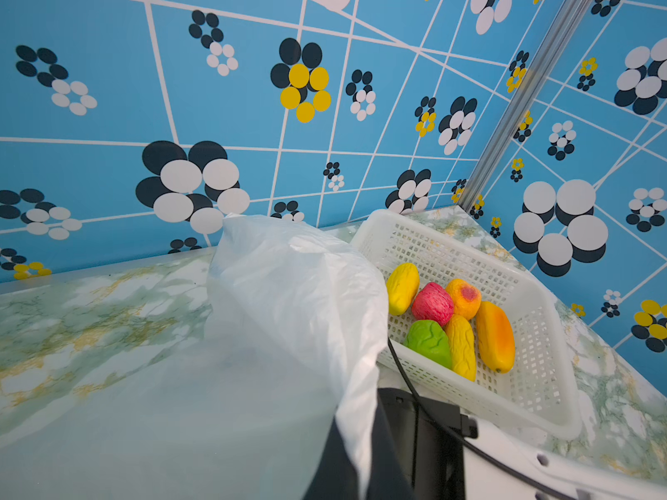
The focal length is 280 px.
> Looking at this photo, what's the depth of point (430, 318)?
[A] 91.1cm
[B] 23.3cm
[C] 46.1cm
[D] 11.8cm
[C]
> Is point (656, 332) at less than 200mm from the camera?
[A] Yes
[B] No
[B]
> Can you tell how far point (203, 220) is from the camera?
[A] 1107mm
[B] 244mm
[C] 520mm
[C]
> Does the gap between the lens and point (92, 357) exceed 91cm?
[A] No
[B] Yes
[A]
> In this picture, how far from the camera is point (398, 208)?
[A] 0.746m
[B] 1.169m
[A]
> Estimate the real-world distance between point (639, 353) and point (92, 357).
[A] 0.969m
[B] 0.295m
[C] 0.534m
[A]
